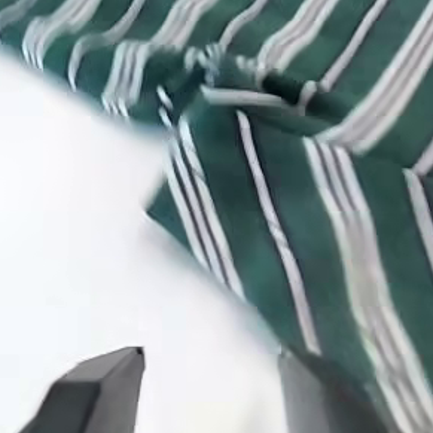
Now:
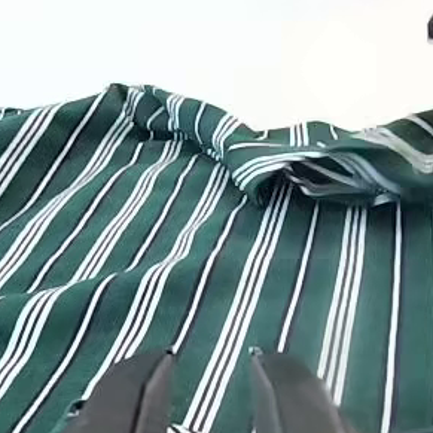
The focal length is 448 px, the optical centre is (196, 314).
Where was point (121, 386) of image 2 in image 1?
on the gripper
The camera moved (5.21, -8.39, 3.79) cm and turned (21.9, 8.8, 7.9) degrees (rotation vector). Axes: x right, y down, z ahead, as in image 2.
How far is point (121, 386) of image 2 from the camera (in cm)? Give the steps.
Same point in image 1: it moves with the camera, so can't triangulate
Depth ~ 7.6 cm
